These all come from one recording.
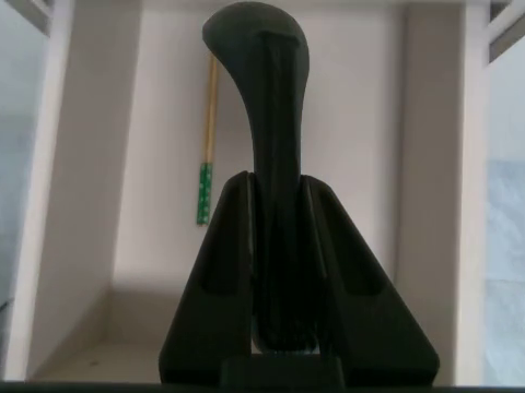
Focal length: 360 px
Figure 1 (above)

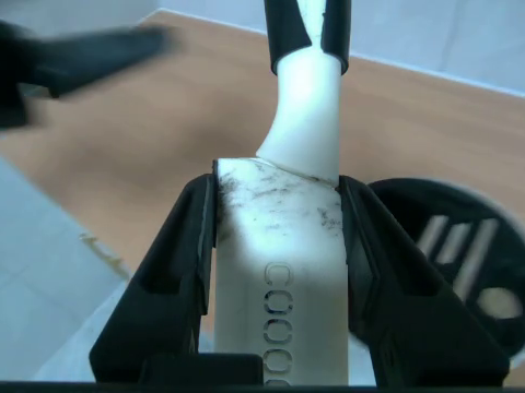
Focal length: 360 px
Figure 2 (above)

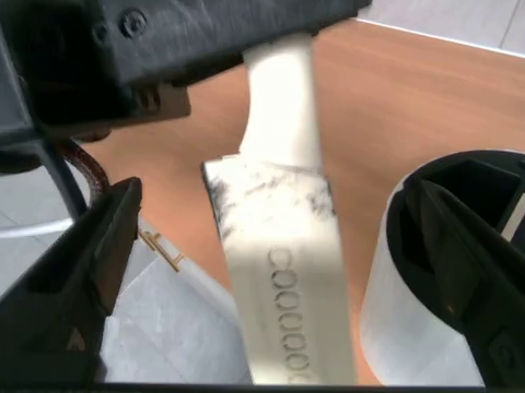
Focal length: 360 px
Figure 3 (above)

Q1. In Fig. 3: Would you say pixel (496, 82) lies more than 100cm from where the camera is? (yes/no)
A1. no

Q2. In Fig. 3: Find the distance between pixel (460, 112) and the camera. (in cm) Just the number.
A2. 58.7

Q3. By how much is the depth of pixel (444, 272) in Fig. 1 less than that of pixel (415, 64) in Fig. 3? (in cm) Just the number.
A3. 39.3

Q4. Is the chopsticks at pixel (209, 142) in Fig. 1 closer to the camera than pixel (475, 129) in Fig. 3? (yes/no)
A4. yes

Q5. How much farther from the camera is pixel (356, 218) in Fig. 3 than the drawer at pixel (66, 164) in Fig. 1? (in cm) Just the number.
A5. 17.8

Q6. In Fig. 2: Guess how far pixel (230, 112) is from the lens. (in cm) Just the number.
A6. 72.9

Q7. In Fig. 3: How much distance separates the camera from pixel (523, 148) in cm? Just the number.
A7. 52.2

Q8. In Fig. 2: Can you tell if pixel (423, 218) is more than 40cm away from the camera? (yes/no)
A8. no

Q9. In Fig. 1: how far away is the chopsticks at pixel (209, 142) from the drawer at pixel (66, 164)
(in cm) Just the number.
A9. 17.1

